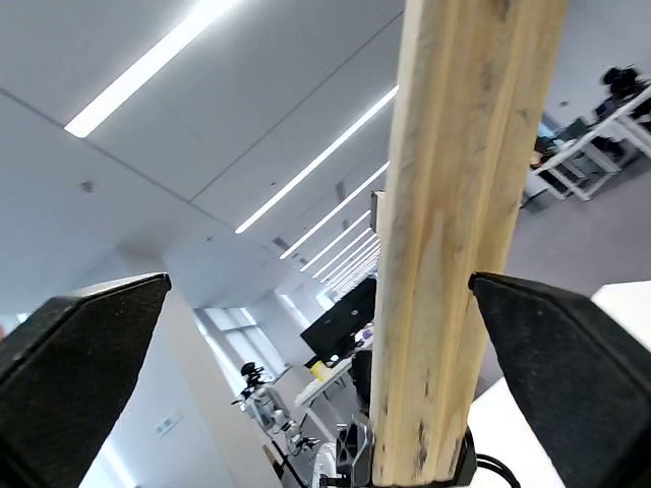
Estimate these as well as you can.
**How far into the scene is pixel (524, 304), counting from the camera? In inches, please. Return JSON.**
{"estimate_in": 2.8}

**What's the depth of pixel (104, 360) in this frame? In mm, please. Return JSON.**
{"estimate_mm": 69}

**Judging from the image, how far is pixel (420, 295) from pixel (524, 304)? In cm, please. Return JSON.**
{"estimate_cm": 3.4}

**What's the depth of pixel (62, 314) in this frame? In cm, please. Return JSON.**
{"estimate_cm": 6.1}

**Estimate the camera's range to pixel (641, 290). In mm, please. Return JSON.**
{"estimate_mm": 560}

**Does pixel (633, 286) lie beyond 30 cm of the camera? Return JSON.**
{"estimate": true}

